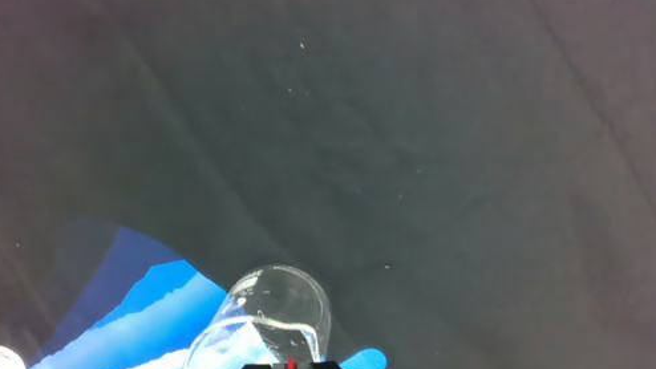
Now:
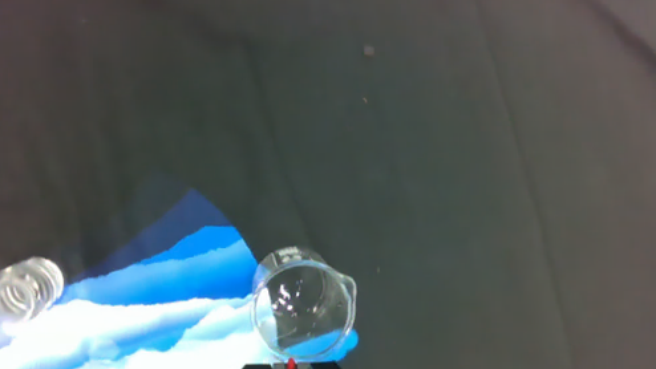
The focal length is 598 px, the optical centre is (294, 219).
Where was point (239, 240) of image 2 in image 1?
[197, 274]
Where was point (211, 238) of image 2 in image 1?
[165, 278]
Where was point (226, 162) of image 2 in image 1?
[149, 182]
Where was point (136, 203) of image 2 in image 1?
[64, 260]
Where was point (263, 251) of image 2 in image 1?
[230, 280]
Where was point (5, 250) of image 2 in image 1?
out of view
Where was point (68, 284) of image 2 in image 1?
[30, 367]
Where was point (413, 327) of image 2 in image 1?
[461, 330]
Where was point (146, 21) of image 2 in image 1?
out of view
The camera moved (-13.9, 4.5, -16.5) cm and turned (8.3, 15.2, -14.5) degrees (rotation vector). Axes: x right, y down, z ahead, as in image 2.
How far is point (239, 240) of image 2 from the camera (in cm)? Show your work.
Same point in image 1: (197, 274)
Lens distortion: small
Corrected for the turn = (197, 274) rotated by (-8.3, -15.2, 14.5) degrees = (-4, 321)
Disparity in x = -4 - 239 = -243 px
Pixels from centre = -4 - 294 = -298 px
Depth = (focal length × move right - pixels from centre × move ahead) / disparity = (598 × (-13.9) - (-298) × (-16.5)) / (-243) = (-8312.2 - 4917) / (-243) = -13229.2 / (-243) = 54.4 cm
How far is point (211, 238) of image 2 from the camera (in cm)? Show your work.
Same point in image 1: (165, 278)
Lens distortion: small
Corrected for the turn = (165, 278) rotated by (-8.3, -15.2, 14.5) degrees = (-44, 317)
Disparity in x = -44 - 211 = -255 px
Pixels from centre = -44 - 294 = -338 px
Depth = (focal length × move right - pixels from centre × move ahead) / disparity = (598 × (-13.9) - (-338) × (-16.5)) / (-255) = (-8312.2 - 5577) / (-255) = -13889.2 / (-255) = 54.5 cm
